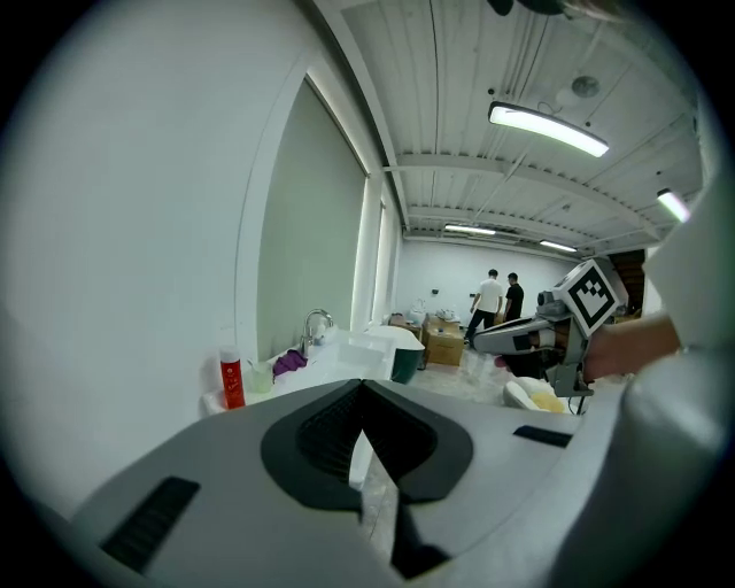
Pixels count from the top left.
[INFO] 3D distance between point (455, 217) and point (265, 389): 170.5 inches
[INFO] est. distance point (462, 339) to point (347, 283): 77.8 inches
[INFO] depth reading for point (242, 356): 21.0 inches
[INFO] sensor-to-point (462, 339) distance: 96.8 inches
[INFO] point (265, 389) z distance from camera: 21.0 inches
